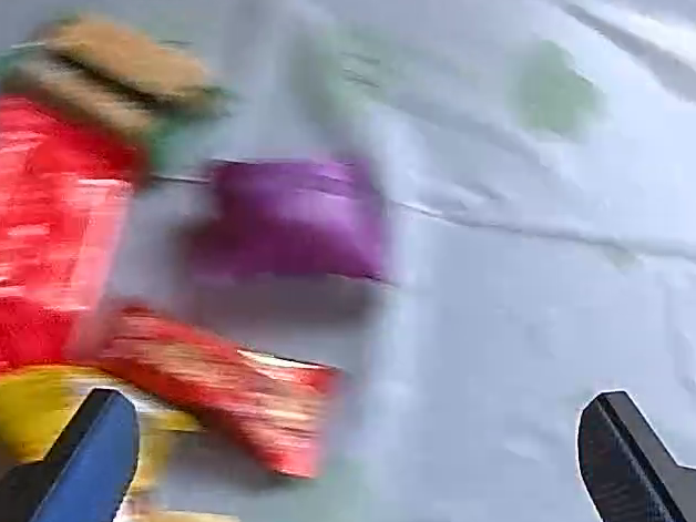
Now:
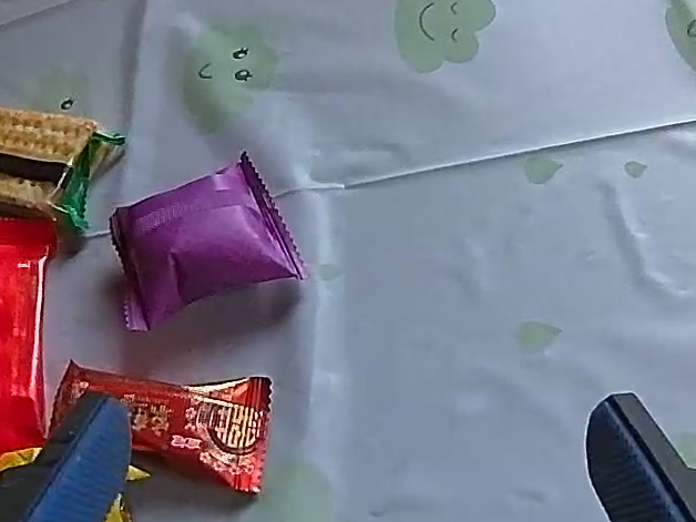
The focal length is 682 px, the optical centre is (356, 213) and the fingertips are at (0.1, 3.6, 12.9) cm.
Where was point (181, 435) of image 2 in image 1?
[234, 398]
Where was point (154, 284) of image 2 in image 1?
[236, 244]
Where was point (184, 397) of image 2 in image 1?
[244, 363]
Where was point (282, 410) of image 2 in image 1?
[340, 404]
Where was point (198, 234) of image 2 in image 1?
[294, 211]
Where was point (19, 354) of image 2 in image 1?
[79, 267]
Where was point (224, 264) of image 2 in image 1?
[314, 247]
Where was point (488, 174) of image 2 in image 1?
[572, 247]
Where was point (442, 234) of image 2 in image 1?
[522, 288]
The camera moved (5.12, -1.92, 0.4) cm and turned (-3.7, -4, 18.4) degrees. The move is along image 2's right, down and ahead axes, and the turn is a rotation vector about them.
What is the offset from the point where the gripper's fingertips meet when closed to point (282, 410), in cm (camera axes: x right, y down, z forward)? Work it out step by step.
Same point in image 1: (340, 404)
Lens distortion: small
Corrected for the turn = (340, 404) rotated by (3.7, 4, -18.4) degrees = (440, 346)
Disparity in x = 440 - 282 = 158 px
Pixels from centre = 440 - 356 = 84 px
Depth = (focal length * move right - pixels from centre * move ahead) / disparity = (682 * 5.12 - 84 * 0.4) / 158 = (3491.84 - 33.6) / 158 = 3458.24 / 158 = 21.9 cm
Right of the camera ~ -2.5 cm
Down from the camera ~ 6.6 cm
Offset = (right, down, depth) - fingertips = (-2.5, 6.6, 21.9) - (0.1, 3.6, 12.9) = (-2.6, 3.0, 9.0) cm
Would closing now pinch that exact spot? no
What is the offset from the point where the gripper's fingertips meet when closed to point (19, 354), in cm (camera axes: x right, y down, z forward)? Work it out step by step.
Same point in image 1: (79, 267)
Lens distortion: too large to triangulate
Estimated depth ~ 22.8 cm
Right of the camera ~ -12.6 cm
Down from the camera ~ 5.3 cm
Offset = (right, down, depth) - fingertips = (-12.6, 5.3, 22.8) - (0.1, 3.6, 12.9) = (-12.7, 1.7, 9.9) cm
Would closing now pinch that exact spot? no
